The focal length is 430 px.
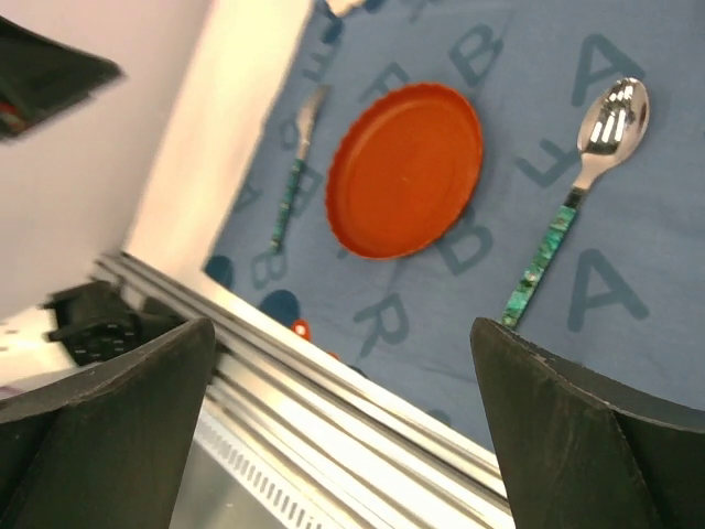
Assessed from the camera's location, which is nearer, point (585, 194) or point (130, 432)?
point (130, 432)

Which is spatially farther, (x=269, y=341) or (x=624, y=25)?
(x=269, y=341)

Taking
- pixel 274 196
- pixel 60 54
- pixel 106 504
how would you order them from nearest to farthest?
1. pixel 106 504
2. pixel 60 54
3. pixel 274 196

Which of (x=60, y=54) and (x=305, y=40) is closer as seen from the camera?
(x=60, y=54)

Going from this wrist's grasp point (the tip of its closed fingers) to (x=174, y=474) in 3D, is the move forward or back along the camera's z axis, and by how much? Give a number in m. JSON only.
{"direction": "back", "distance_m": 0.033}

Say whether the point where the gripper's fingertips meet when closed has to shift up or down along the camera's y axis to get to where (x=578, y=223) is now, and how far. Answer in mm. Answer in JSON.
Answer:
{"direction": "up", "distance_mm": 54}

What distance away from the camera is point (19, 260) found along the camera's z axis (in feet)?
2.247

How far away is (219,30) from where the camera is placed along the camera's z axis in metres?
0.695

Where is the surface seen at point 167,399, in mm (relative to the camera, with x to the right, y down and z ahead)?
(-48, 34, 112)

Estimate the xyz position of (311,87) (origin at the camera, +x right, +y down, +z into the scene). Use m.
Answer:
(-0.051, -0.223, 0.531)

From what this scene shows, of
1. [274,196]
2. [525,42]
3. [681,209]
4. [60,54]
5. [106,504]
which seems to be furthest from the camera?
[274,196]

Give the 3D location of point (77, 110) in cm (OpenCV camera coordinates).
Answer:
(-44.1, -25.2, 68.4)

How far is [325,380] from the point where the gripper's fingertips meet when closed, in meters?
0.297

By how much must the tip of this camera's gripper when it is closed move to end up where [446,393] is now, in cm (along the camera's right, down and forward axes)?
(8.1, 8.3, 20.3)

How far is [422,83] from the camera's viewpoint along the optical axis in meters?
0.405

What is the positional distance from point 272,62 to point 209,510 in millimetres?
569

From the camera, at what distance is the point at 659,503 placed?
0.205ft

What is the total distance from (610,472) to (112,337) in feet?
1.661

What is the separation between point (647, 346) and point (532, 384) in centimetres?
23.6

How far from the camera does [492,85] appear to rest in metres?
0.385

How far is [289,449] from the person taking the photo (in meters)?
0.434

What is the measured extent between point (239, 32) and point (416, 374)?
584 millimetres

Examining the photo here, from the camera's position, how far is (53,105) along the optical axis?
316mm

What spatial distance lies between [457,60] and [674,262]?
0.262m

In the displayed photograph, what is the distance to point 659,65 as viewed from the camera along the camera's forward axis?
0.313m

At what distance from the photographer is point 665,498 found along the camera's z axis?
0.061m

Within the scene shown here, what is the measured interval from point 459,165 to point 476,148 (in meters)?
0.020
